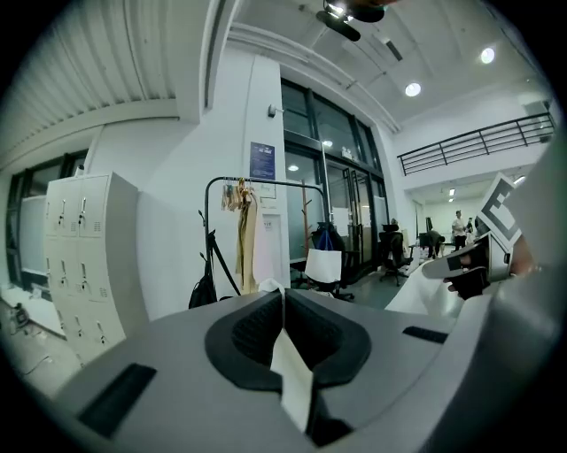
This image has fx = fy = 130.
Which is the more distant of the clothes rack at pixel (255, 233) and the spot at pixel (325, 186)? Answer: The spot at pixel (325, 186)
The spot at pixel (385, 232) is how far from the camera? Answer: 2.35 meters
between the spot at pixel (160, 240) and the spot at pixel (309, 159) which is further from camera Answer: The spot at pixel (309, 159)
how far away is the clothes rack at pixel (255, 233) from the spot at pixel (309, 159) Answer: 2.19 meters
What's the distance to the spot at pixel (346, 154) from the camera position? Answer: 2.59 meters
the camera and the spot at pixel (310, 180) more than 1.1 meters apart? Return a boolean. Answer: True
